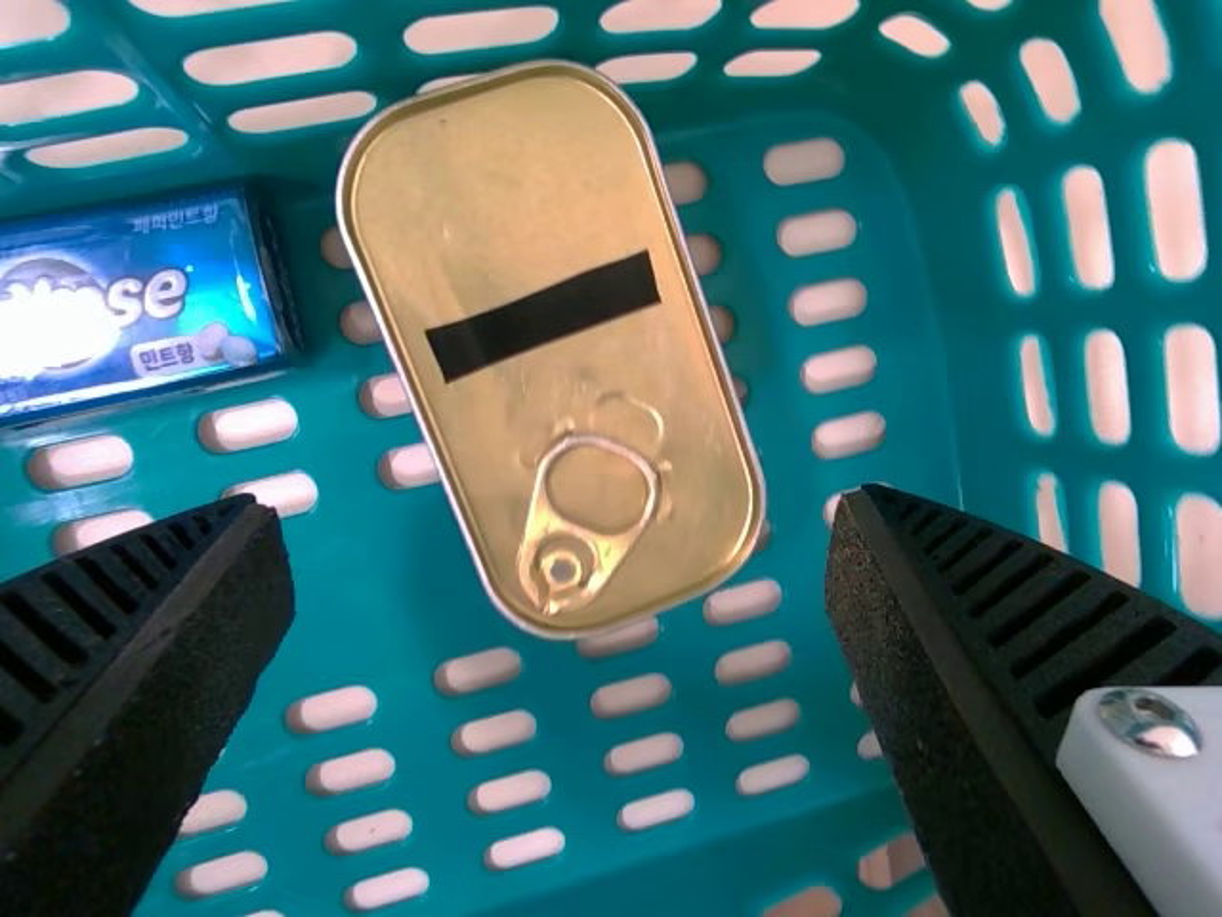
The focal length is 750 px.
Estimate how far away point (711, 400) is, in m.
0.141
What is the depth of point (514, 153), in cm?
13.0
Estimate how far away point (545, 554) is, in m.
0.140
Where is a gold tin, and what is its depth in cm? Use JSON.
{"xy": [510, 228], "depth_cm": 13.2}
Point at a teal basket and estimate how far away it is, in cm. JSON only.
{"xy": [948, 209], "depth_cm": 18.3}
